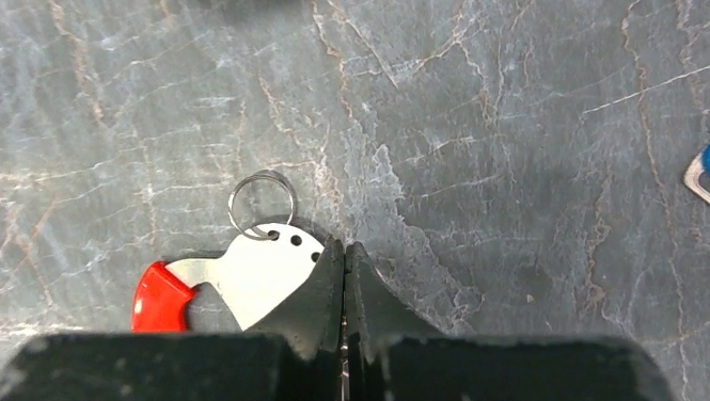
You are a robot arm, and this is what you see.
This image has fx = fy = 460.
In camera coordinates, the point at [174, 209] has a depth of 17.4 centimetres.
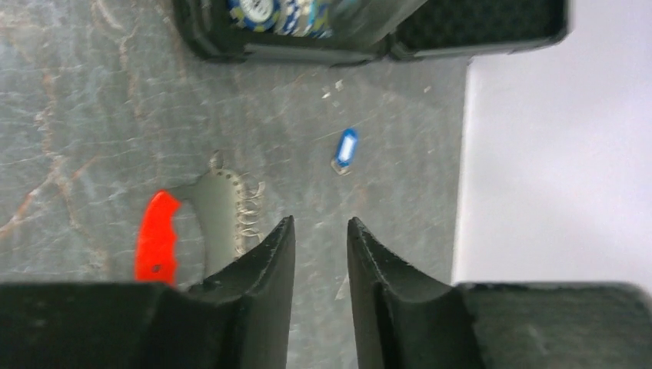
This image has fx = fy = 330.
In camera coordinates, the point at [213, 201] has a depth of 28.3 centimetres.
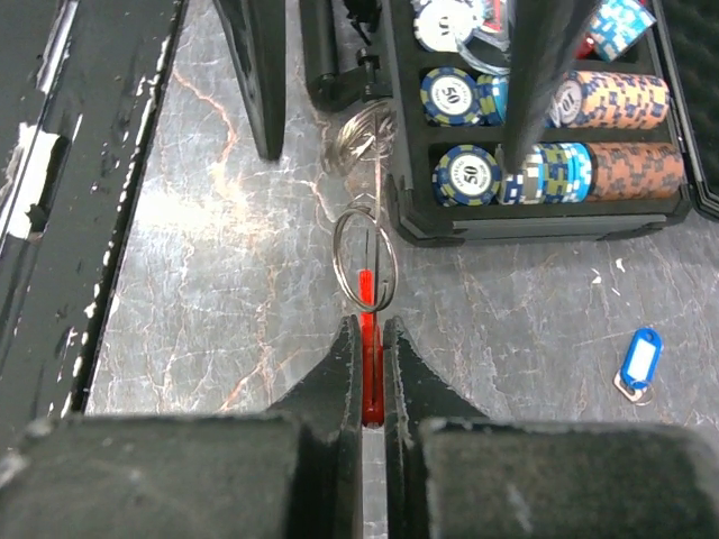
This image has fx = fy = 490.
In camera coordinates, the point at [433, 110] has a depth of 30.1 centimetres.
